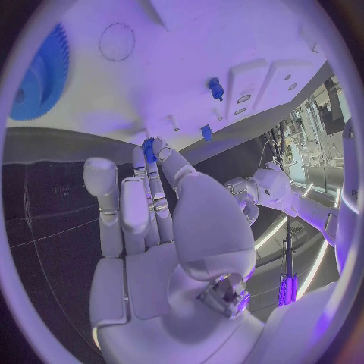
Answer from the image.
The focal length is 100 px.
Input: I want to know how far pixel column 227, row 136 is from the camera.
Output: From the viewpoint of this photo, pixel column 227, row 136 is 33.3 cm away.
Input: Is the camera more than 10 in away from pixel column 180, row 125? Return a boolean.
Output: false
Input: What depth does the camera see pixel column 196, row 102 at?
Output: The estimated depth of pixel column 196, row 102 from the camera is 12.3 cm.
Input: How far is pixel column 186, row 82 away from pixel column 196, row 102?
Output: In the real scene, pixel column 186, row 82 and pixel column 196, row 102 are separated by 3.9 cm, point to point.
